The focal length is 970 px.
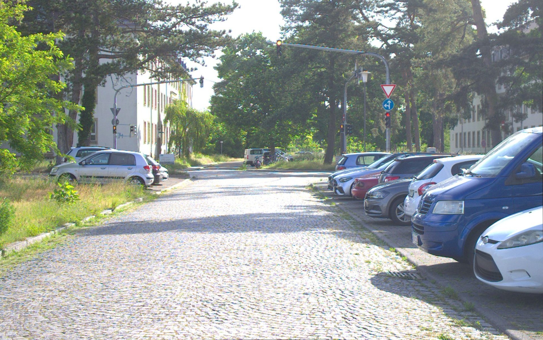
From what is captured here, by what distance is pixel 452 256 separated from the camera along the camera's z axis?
12332 mm

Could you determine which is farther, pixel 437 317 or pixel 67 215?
pixel 67 215

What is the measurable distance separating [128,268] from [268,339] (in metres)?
4.88

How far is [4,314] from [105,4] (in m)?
46.4

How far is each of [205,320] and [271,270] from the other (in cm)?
367

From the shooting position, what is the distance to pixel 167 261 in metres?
13.2

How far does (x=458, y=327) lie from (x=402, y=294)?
6.16ft

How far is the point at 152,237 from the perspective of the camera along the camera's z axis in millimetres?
16868

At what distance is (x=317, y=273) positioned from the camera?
12362 millimetres

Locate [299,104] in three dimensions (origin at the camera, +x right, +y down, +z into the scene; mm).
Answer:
(2370, -5009, 78302)

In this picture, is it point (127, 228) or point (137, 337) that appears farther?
point (127, 228)

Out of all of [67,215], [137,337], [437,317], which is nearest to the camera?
[137,337]

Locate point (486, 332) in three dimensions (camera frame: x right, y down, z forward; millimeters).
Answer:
(1973, 1495, 8818)

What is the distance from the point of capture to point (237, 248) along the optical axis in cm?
1479

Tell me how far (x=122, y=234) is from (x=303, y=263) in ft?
17.5

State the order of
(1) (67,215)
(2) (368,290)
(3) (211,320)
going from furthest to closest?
(1) (67,215) → (2) (368,290) → (3) (211,320)

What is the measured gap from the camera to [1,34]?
1438 inches

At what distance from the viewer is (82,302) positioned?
975 cm

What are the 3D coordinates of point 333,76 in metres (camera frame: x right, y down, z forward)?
(5.14, -7.29, 78.80)

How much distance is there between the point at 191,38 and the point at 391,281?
134 ft

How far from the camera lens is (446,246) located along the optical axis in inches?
483

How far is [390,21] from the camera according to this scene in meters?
74.4

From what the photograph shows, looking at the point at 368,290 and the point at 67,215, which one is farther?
the point at 67,215
